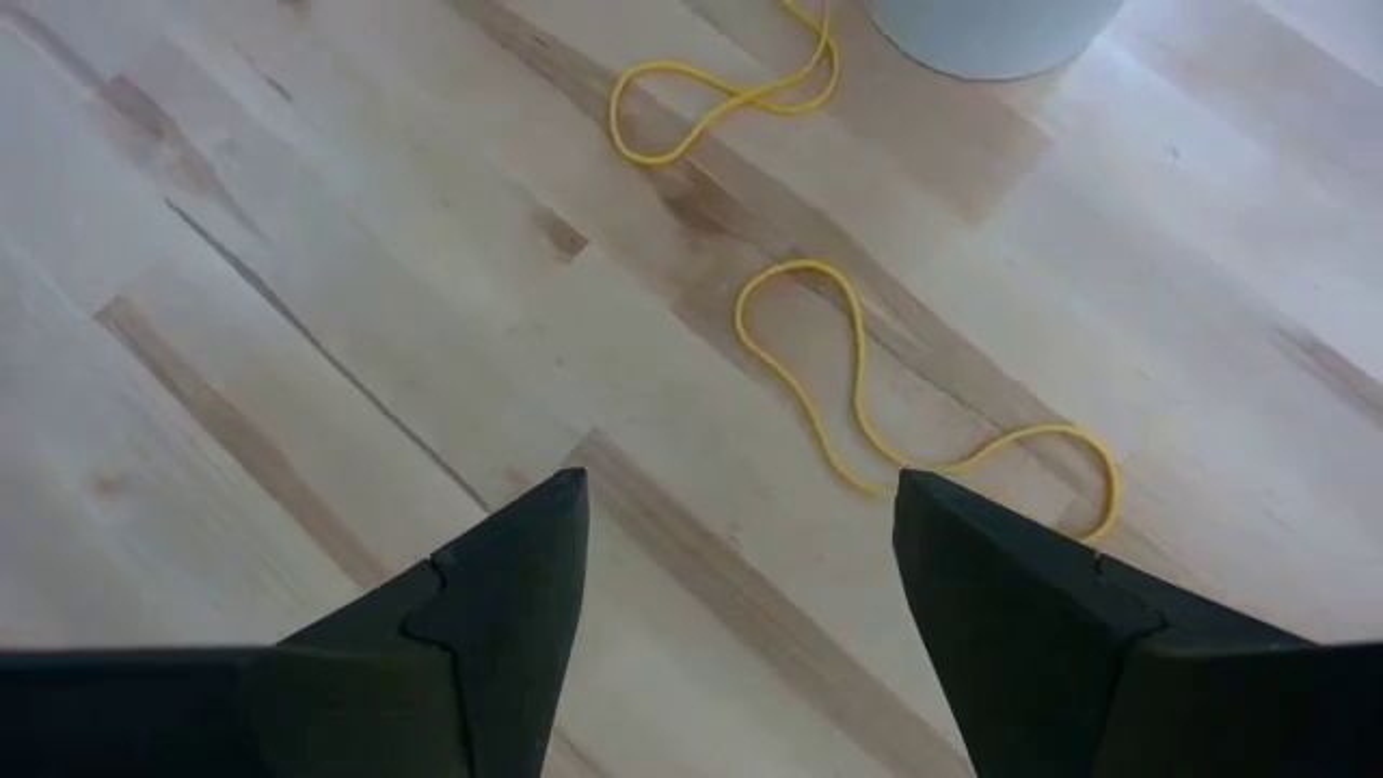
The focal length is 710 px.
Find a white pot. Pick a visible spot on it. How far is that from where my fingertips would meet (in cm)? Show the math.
Where the fingertips would meet: at (757, 507), depth ≈ 10.9 cm
White pot: at (982, 39), depth ≈ 22.0 cm
Ahead = object depth - fingertip depth = 22.0 - 10.9 = 11.1 cm
Right of the fingertips ≈ 8.2 cm
Down from the fingertips ≈ -12.8 cm
Total distance = √(ahead² + right² + down²) = √(11.1² + 8.2² + (-12.8)²) = 18.8 cm
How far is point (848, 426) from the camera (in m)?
0.223
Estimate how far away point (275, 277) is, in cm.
23.8
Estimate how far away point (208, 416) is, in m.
0.230
